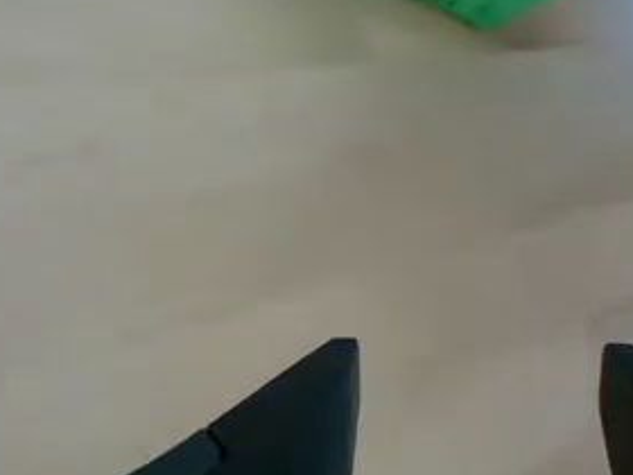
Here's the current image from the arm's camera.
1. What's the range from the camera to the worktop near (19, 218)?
9.5 in.
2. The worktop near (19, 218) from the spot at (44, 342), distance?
1.6 in.
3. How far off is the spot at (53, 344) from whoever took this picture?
9.2 in.
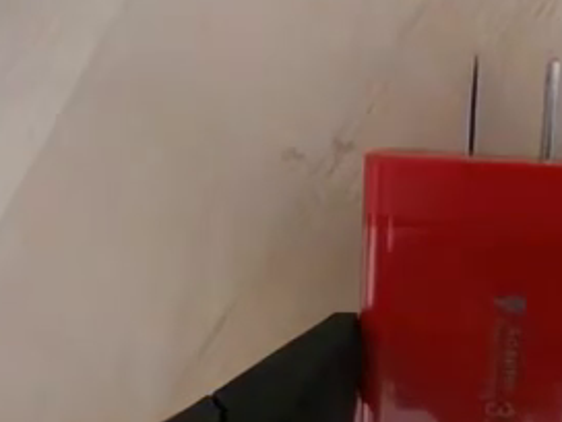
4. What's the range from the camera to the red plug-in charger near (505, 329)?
3.8 in.
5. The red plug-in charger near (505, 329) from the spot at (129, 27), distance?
3.4 in.
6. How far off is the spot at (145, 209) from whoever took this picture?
5.3 in.
